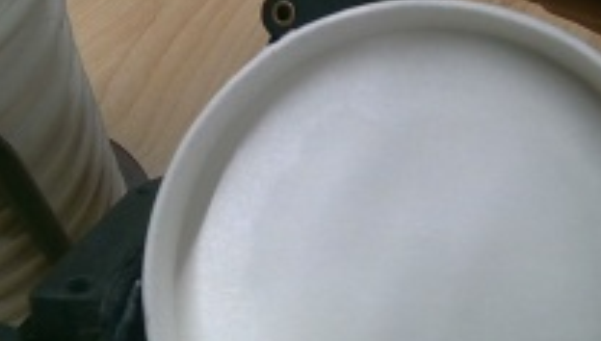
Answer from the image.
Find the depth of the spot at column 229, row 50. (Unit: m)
Around 0.28 meters.
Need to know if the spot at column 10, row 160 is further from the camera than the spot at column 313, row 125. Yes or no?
Yes
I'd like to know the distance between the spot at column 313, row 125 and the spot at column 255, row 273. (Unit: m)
The distance is about 0.02 meters.
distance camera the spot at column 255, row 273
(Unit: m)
0.08 meters, roughly.
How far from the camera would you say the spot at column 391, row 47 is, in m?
It's about 0.07 meters away.
